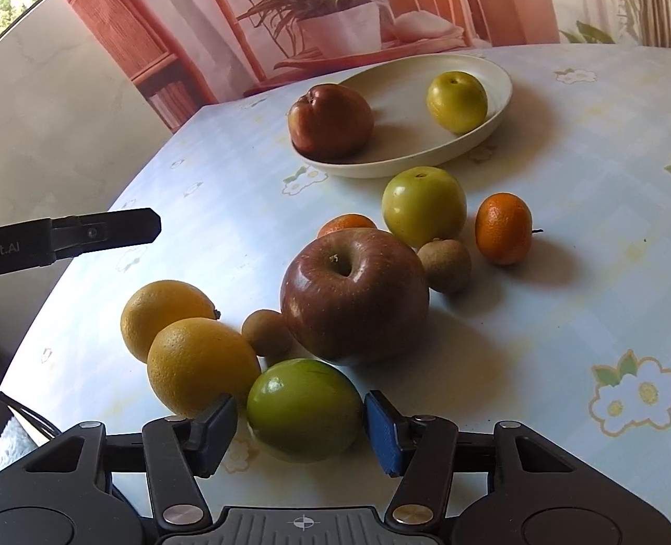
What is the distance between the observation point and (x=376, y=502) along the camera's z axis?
14.2 centimetres

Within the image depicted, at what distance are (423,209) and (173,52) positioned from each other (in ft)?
2.318

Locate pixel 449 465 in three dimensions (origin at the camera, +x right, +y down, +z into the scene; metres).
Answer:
(0.024, 0.039, 0.071)

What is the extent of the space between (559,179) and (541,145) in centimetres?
4.0

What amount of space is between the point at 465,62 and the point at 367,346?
0.965 feet

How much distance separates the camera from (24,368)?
1.136ft

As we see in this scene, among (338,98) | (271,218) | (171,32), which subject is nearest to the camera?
(338,98)

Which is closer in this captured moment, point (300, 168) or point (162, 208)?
point (300, 168)

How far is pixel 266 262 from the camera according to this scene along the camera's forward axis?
273 millimetres

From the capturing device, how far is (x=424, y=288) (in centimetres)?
16.5

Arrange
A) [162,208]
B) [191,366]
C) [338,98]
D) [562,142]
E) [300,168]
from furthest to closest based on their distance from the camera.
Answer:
[162,208] → [300,168] → [338,98] → [562,142] → [191,366]

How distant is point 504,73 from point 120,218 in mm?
296

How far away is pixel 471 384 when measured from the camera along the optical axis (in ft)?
0.527

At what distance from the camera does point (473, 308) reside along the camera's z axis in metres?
0.185

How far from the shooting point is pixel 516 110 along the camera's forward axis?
279mm

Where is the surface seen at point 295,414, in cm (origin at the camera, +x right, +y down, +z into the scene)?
(-1.3, 4.6, 12.1)

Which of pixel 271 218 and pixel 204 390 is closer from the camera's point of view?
pixel 204 390

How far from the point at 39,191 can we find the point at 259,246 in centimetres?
98.7

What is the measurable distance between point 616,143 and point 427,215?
6.65 inches

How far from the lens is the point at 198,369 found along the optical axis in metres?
0.159

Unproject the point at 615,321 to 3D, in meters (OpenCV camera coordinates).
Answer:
(0.132, 0.019, 0.147)

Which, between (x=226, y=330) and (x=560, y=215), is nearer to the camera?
(x=226, y=330)

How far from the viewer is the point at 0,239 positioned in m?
0.110
